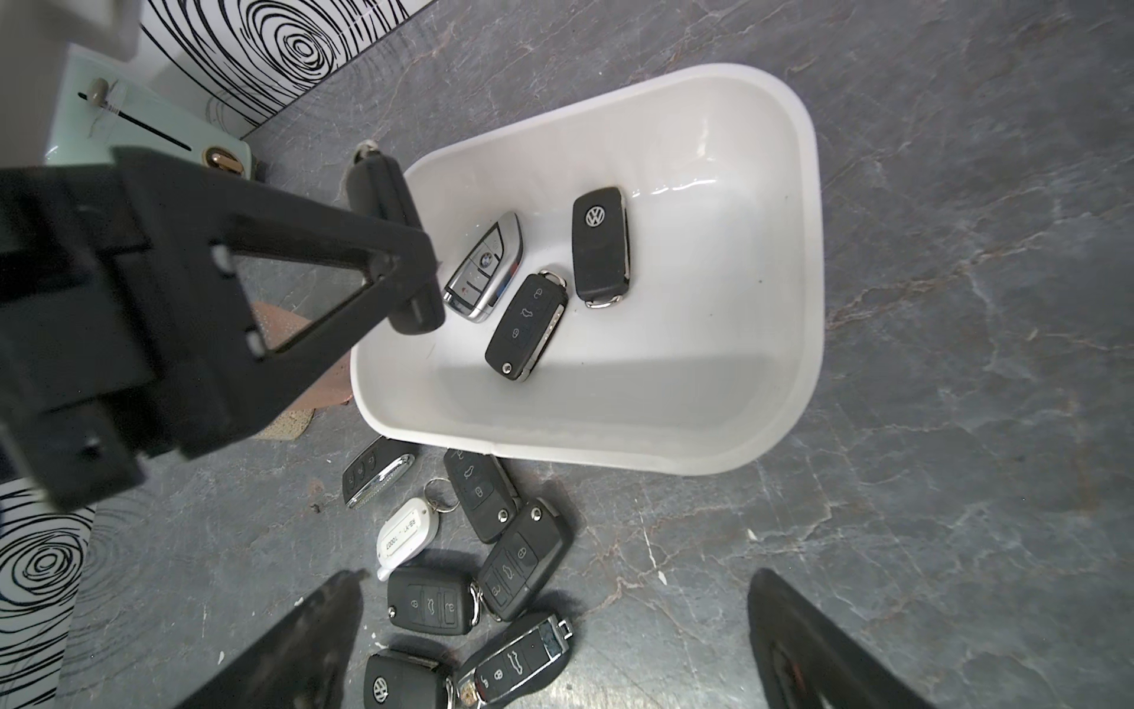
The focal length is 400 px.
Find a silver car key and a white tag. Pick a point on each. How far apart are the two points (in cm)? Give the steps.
Silver car key: at (486, 272), depth ≈ 27.6 cm
White tag: at (407, 533), depth ≈ 26.7 cm
Difference across the image ≈ 17.3 cm
Depth difference = 27.6 - 26.7 = 0.9 cm
Total distance = √(difference across the image² + depth difference²) = √(17.3² + 0.9²) = 17.3 cm
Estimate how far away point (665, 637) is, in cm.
19.6
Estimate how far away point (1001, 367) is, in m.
0.159
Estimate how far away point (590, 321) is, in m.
0.244
